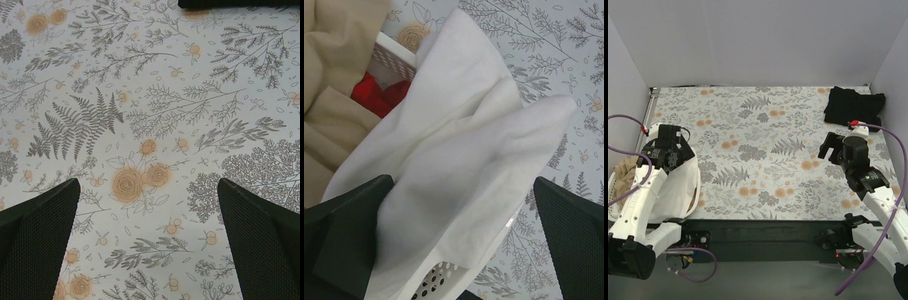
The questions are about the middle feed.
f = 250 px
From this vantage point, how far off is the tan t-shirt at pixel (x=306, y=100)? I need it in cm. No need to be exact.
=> approx. 18 cm
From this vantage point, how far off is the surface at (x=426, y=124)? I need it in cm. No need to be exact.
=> approx. 16 cm
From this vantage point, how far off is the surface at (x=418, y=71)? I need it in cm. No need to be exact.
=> approx. 17 cm
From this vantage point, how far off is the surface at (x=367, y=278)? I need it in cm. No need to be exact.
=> approx. 11 cm
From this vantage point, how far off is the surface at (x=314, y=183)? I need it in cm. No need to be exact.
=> approx. 15 cm
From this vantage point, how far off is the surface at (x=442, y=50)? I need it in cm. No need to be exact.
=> approx. 17 cm
